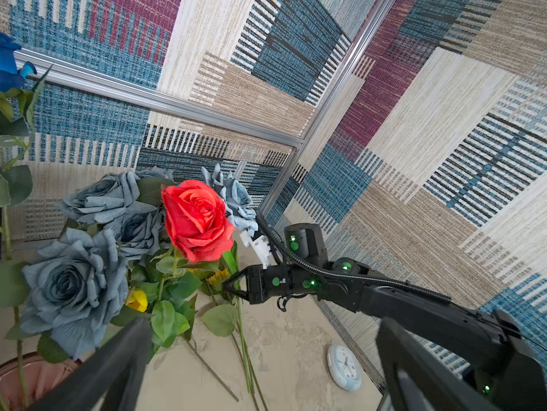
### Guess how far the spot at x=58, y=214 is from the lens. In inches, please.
about 20.7 inches

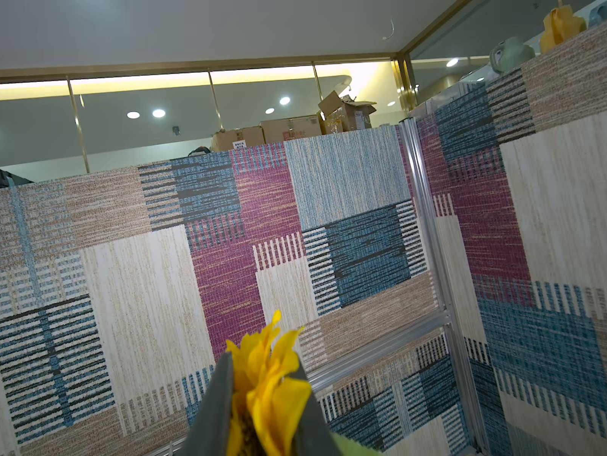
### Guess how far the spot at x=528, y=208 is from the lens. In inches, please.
about 24.7 inches

